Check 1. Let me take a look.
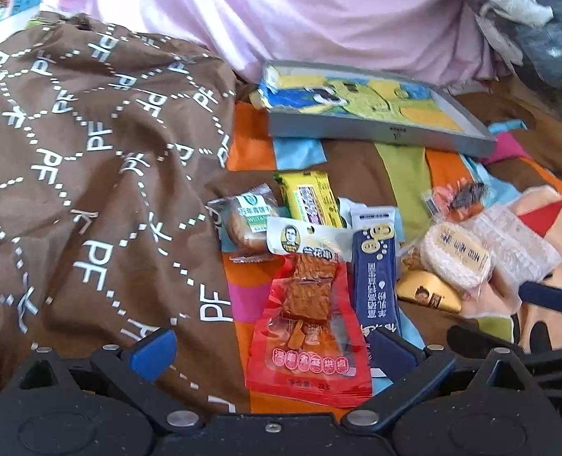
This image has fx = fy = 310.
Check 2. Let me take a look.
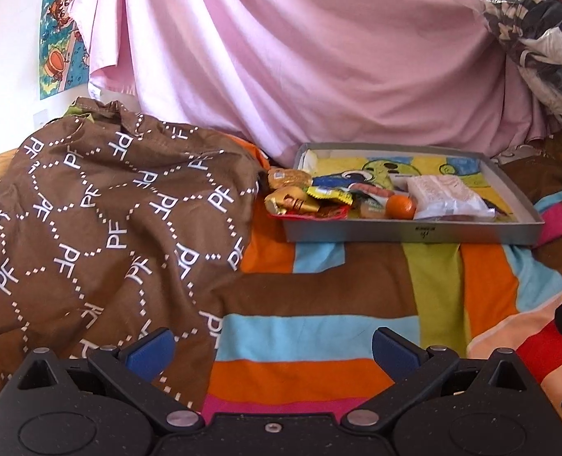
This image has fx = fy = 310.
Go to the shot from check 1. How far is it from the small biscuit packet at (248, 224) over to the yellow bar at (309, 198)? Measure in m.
0.072 m

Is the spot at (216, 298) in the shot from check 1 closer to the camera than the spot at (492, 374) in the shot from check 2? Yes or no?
no

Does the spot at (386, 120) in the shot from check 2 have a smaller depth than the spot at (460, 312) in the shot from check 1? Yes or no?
no

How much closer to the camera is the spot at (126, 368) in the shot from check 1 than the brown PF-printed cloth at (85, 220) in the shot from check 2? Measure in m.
0.230 m

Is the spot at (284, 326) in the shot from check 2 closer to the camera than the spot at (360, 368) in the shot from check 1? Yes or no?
no

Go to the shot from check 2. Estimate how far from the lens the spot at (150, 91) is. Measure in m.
0.497 m

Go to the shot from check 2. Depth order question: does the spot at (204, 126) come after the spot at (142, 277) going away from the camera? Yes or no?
yes

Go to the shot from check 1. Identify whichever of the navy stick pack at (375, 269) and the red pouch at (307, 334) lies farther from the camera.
the navy stick pack

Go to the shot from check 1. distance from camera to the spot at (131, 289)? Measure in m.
0.185 m

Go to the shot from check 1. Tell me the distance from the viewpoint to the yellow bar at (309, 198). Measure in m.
0.295 m

